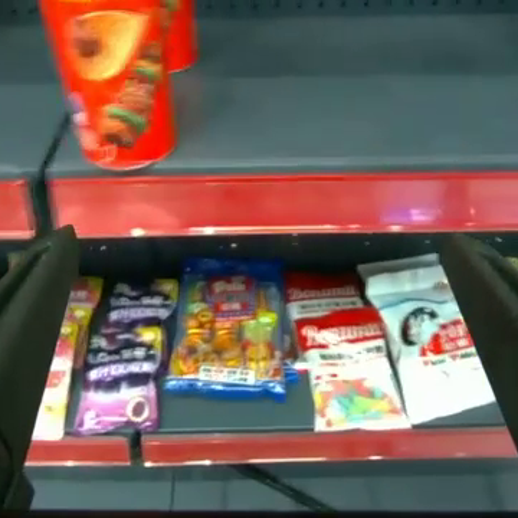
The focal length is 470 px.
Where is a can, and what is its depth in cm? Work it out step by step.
Position in the image: (105, 33)
Edge pixels: (63, 87), (167, 76)
Span in the image = sqrt((167 - 63)^2 + (87 - 76)^2) = 105 px
Physical span: about 6.2 cm
Distance = focal length * physical span / span in the image = 470 * 6.2 / 105 = 27.8 cm
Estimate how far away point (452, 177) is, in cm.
30.8
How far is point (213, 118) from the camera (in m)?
0.357
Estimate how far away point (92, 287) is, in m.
0.746
